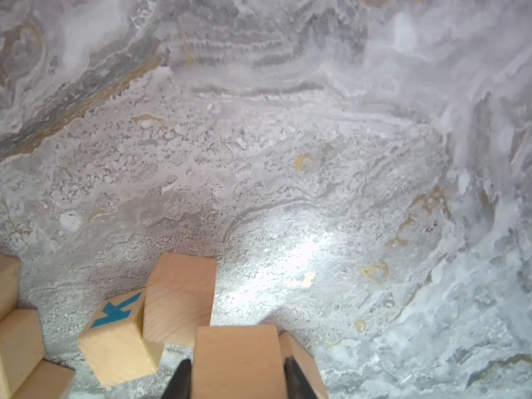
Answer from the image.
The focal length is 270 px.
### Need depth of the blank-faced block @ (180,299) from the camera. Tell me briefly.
The distance between the lens and the blank-faced block @ (180,299) is 11.8 centimeters.

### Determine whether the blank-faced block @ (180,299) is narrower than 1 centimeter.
Nope

